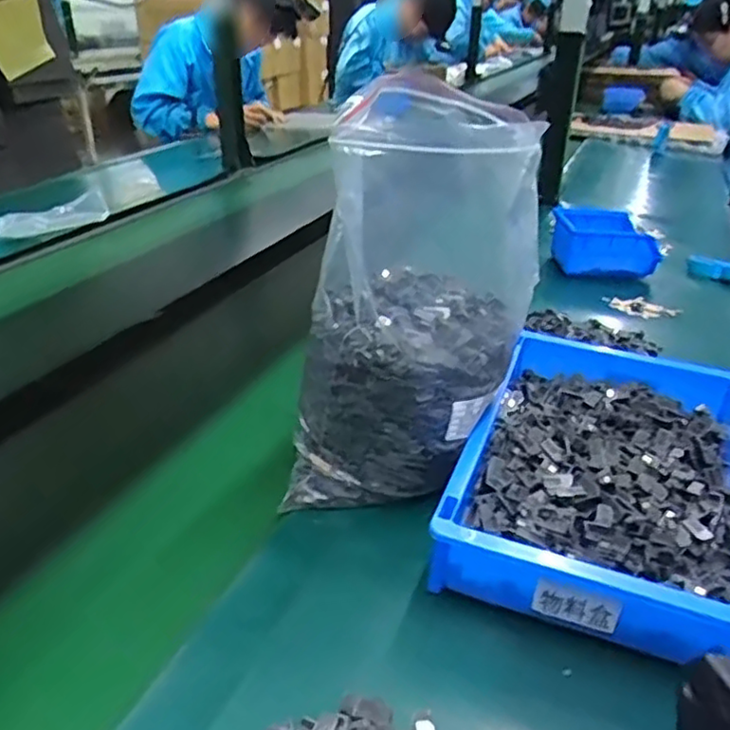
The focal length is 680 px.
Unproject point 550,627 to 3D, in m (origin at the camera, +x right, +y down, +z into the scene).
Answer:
(0.119, 0.169, 0.437)

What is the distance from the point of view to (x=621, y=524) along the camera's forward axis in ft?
1.517

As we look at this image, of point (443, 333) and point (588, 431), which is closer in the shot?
point (443, 333)

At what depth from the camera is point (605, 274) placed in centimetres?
101.5

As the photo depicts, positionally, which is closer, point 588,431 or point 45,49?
point 588,431

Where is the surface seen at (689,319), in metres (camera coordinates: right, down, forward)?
(0.417, -0.058, 0.872)

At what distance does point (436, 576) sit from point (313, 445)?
14.5 centimetres

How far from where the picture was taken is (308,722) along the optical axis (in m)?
0.371

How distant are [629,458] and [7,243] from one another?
1032 millimetres

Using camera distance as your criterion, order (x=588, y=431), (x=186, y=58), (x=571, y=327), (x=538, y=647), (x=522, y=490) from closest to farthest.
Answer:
1. (x=538, y=647)
2. (x=522, y=490)
3. (x=588, y=431)
4. (x=571, y=327)
5. (x=186, y=58)

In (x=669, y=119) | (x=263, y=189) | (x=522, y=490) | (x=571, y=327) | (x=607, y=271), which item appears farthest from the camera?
(x=669, y=119)

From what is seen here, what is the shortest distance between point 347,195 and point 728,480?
0.364 m

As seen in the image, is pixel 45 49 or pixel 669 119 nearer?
pixel 45 49

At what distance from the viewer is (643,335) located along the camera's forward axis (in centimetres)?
82.7

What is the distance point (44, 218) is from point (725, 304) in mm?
1113

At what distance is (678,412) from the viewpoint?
1.972 feet

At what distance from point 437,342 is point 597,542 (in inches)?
6.86

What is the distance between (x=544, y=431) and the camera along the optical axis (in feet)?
1.827

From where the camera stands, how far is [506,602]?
0.442 meters

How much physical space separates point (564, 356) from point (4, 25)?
2.889 ft

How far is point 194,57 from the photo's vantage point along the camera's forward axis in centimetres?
207.6

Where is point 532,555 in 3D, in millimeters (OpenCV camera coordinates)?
(99, 113, 404)

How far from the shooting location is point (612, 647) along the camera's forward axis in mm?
423
